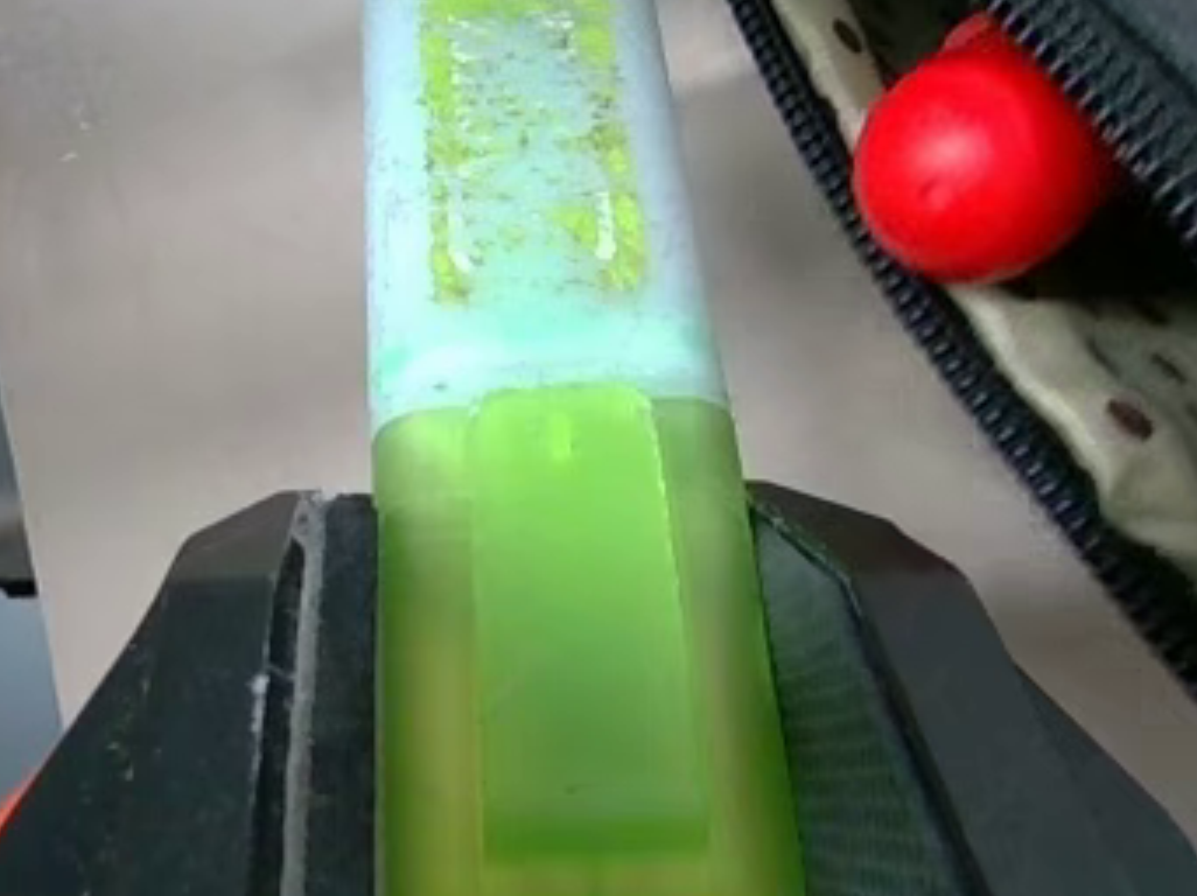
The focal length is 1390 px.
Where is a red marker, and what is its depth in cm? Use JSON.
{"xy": [985, 148], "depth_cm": 10.4}
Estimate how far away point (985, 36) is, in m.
0.107
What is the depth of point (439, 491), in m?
0.089
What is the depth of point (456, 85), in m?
0.111
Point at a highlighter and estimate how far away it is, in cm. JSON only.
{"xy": [551, 358], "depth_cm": 9.5}
